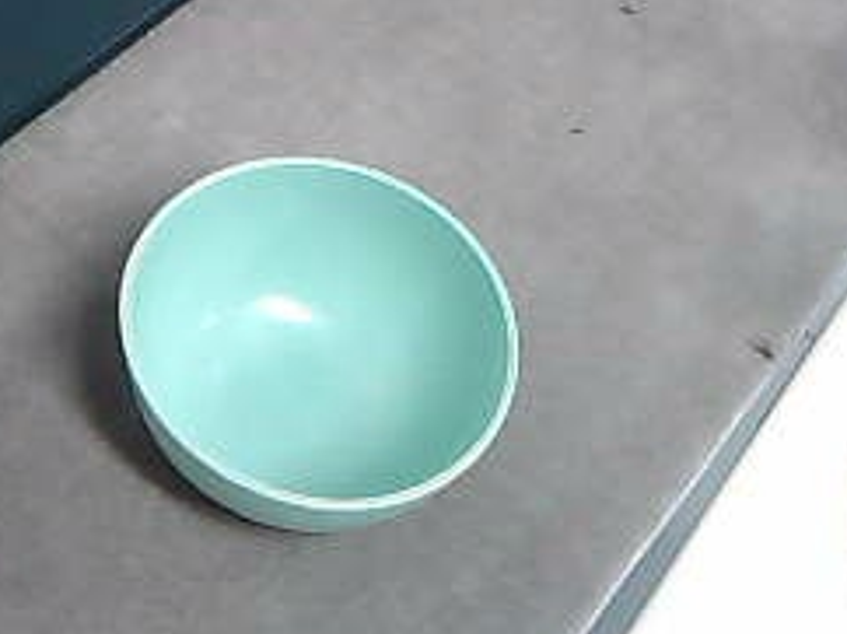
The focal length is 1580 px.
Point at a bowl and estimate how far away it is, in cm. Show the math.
Location: (320, 334)
Endpoints: (130, 379), (507, 303)
Apparent size = √((507 − 130)² + (379 − 303)²) = 385 px
Real size ≈ 11.8 cm
Depth = focal length × real size / apparent size = 1580 × 11.8 / 385 = 48.4 cm
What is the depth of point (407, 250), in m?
0.517
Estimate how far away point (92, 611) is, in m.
0.458
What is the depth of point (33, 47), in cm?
58.2
